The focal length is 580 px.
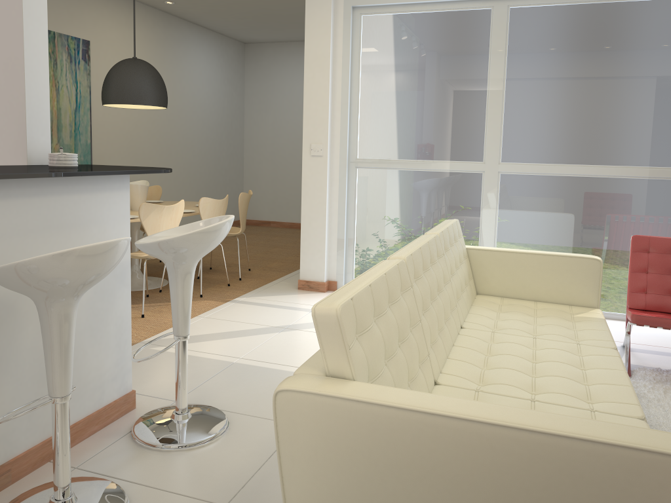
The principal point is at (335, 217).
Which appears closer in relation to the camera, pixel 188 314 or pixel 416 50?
pixel 188 314

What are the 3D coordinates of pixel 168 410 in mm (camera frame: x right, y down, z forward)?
(-812, 940, 2814)

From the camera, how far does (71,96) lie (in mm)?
6464

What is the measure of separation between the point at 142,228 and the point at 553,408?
5202 millimetres

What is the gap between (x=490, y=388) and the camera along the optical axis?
2195 mm

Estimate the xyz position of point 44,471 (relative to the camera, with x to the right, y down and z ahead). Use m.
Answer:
(-1.18, 1.03, 2.35)

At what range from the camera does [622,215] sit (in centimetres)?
475

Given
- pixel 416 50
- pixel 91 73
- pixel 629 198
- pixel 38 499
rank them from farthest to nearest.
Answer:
1. pixel 91 73
2. pixel 416 50
3. pixel 629 198
4. pixel 38 499

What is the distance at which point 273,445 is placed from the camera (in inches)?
103

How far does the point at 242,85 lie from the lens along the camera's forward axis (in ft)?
33.3

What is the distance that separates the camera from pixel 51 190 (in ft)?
7.75

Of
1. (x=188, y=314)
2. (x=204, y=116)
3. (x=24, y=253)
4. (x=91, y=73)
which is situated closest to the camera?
(x=24, y=253)

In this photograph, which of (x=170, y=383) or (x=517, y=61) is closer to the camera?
(x=170, y=383)

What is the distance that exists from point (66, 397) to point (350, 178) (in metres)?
3.77

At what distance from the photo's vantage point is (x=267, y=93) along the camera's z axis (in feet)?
33.1

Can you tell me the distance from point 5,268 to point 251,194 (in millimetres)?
4390

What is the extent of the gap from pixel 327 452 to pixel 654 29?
4523 millimetres

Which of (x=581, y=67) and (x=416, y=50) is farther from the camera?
(x=416, y=50)

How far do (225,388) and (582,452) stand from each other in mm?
2352

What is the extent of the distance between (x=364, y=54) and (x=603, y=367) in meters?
3.68

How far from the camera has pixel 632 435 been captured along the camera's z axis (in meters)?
1.21

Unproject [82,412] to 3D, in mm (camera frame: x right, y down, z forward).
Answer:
(-1138, 876, 2605)

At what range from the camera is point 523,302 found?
11.6ft
